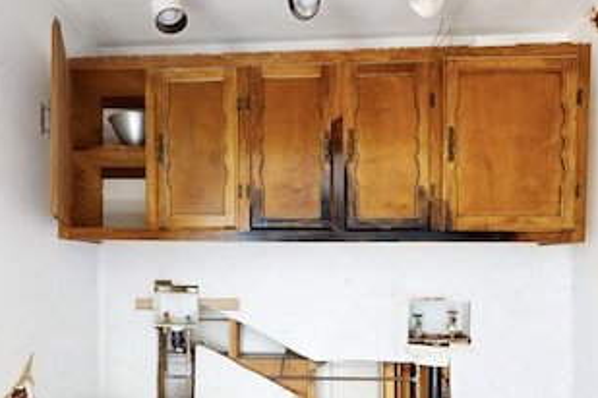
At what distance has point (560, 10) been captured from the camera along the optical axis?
7.12ft

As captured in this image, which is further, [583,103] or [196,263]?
[196,263]

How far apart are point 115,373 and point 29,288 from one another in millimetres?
735

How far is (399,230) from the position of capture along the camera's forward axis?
187 cm

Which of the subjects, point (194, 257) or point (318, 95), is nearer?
point (318, 95)

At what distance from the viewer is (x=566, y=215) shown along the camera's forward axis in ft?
6.08

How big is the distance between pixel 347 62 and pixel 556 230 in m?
1.10

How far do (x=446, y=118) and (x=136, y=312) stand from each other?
1747mm

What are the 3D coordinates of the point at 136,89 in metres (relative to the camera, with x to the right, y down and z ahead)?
(-0.73, -0.46, 2.14)

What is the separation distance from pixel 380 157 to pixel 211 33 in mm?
1051

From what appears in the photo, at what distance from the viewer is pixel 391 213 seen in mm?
1876

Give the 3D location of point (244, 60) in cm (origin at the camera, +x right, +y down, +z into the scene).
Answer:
(-22, -54, 198)

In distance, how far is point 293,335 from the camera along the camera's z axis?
2.21 m

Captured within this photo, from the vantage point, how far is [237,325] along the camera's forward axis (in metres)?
2.28

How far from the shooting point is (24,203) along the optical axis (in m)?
1.77

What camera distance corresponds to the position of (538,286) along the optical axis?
7.10 ft

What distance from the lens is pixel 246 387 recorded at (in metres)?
2.17

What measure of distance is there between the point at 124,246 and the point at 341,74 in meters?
1.37

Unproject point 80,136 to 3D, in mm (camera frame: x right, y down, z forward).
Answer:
(-980, -257, 2096)

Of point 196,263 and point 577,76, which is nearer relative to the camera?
point 577,76

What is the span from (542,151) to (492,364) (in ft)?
3.35
